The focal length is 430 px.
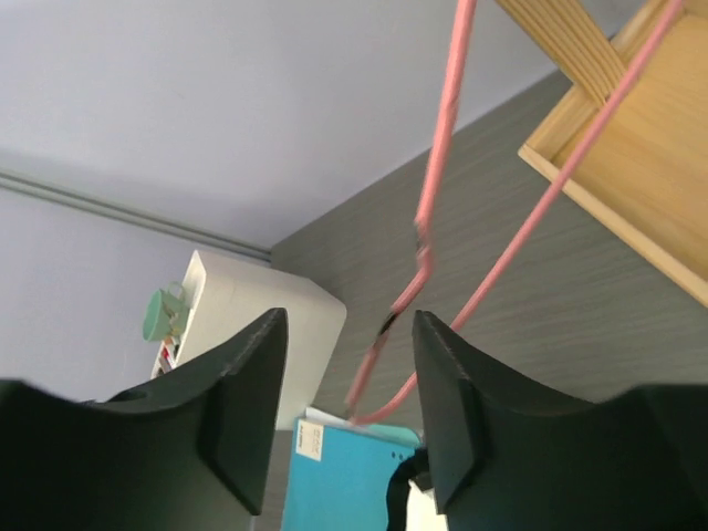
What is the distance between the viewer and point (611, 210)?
0.444 m

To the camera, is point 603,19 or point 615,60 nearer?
point 615,60

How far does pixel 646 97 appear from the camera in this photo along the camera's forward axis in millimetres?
489

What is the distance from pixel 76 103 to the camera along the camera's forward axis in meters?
0.653

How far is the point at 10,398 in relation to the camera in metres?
0.034

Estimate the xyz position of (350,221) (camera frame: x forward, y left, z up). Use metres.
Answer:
(0.891, 0.011, 0.089)

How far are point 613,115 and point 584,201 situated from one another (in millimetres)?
132

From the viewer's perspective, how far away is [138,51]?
0.573m

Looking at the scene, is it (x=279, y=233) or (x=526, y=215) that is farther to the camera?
(x=279, y=233)

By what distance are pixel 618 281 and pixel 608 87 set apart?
0.732 ft

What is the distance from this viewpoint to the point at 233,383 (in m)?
0.083

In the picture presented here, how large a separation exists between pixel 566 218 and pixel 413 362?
30.3cm

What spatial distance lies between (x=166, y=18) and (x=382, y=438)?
2.129 feet

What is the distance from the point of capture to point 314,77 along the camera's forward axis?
0.623m

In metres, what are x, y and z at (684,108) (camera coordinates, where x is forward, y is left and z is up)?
(0.456, -0.350, 0.166)

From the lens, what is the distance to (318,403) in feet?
2.711

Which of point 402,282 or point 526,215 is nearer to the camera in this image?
point 526,215

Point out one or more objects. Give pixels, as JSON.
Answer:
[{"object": "bare pink wire hanger", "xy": [444, 145]}]
